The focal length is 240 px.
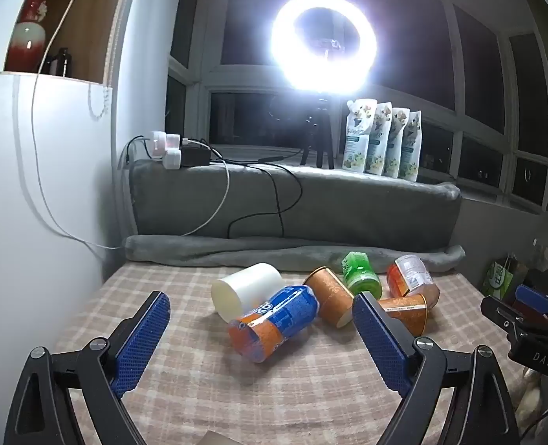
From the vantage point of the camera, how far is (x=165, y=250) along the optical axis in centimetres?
45.2

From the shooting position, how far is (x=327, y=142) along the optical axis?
546 millimetres

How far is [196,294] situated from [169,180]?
24.0 centimetres

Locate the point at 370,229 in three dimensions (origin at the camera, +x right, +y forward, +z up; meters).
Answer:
(0.219, 0.518, -0.015)

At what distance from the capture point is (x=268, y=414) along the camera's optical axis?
194mm

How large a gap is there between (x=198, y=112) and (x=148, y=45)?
0.604 meters

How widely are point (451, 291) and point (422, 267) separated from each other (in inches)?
6.48

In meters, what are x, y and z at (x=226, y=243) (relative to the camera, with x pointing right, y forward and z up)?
(-0.096, 0.482, -0.042)

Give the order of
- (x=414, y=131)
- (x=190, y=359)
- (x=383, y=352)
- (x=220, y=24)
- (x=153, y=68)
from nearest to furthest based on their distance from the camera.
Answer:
(x=383, y=352) < (x=190, y=359) < (x=153, y=68) < (x=414, y=131) < (x=220, y=24)

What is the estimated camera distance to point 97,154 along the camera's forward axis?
15.32 inches

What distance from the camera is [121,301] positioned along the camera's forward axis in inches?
13.06

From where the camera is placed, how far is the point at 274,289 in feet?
1.136

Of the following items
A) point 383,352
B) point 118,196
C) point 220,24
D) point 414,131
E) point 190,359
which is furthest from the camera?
point 220,24

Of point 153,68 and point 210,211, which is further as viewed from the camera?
point 153,68

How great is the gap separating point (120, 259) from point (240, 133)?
0.912m

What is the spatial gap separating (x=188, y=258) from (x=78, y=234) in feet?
0.762

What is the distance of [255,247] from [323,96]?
1.306 ft

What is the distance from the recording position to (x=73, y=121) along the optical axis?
29.2cm

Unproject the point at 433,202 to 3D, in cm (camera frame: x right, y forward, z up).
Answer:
(39.4, 50.3, 5.1)

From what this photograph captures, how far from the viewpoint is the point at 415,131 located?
24.12 inches

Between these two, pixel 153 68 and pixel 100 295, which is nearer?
pixel 100 295

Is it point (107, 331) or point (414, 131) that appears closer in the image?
point (107, 331)

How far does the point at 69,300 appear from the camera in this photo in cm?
30.5
